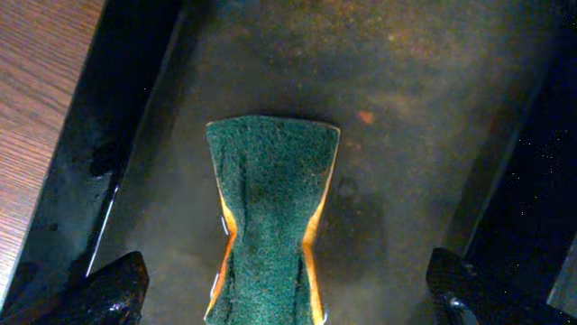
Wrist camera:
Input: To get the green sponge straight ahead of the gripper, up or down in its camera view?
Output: Move the hand up.
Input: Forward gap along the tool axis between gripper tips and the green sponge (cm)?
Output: That'd be 4.6 cm.
